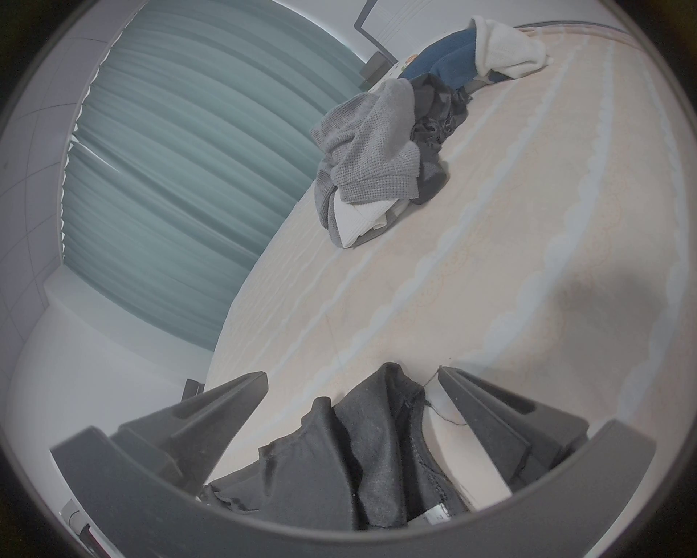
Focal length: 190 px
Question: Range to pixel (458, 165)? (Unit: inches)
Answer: 6.5

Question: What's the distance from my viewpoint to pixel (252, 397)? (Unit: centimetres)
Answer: 7.3

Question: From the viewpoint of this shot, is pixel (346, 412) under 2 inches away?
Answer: Nope.

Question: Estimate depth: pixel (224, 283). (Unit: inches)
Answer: 62.2

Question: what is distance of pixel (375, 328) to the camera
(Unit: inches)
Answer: 6.1

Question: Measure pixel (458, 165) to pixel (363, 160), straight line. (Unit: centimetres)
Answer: 10.3

